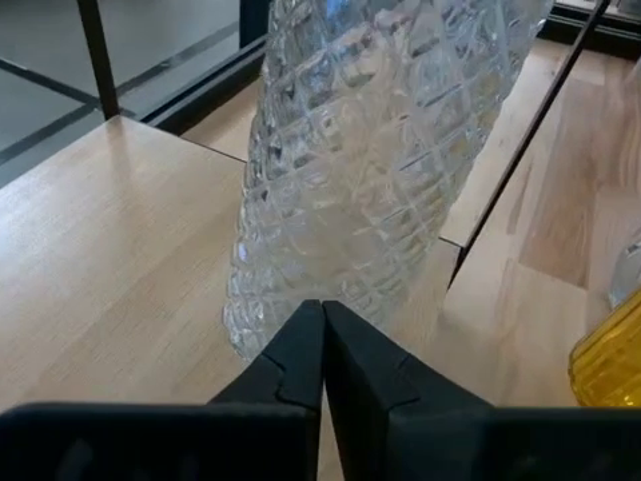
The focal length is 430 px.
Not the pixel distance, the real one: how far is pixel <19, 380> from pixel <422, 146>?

0.137 m.

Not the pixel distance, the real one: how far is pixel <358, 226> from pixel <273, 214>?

0.022 m.

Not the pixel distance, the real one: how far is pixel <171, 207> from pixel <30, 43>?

2.624 m.

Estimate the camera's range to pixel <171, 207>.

0.188 m.

